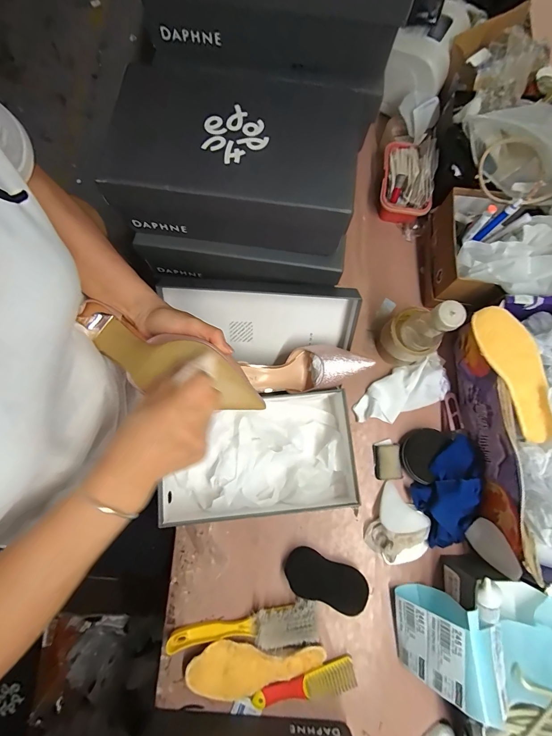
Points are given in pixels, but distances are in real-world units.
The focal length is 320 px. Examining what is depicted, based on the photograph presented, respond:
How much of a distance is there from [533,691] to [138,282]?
2.523 ft

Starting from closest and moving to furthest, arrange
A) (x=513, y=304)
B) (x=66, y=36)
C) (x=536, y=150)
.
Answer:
(x=513, y=304) < (x=536, y=150) < (x=66, y=36)

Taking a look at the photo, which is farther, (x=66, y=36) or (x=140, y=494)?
(x=66, y=36)

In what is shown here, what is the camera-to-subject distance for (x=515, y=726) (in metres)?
0.46

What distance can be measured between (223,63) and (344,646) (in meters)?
0.85

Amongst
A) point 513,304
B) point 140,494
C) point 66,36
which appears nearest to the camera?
point 140,494

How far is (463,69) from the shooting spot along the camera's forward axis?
2.074 ft

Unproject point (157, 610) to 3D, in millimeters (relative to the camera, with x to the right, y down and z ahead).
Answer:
(-272, 558, 748)

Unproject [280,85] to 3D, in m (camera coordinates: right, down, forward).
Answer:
(0.006, -0.374, 0.431)

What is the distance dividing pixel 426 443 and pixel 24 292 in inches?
23.20

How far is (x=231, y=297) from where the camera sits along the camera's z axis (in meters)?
0.51

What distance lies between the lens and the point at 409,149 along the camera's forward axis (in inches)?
26.51

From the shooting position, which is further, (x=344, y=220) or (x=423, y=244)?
(x=423, y=244)

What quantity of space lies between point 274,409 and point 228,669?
15.69 inches

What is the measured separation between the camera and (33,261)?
233 mm

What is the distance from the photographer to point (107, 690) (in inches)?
30.42

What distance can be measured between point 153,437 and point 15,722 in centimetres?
127.8

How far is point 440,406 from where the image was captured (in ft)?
1.98

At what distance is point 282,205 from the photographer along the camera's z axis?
14.88 inches

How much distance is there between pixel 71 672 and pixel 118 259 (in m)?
0.94

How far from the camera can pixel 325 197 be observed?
1.236ft

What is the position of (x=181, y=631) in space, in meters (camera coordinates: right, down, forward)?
(-0.146, 0.408, 0.504)

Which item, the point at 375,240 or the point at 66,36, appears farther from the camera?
the point at 66,36
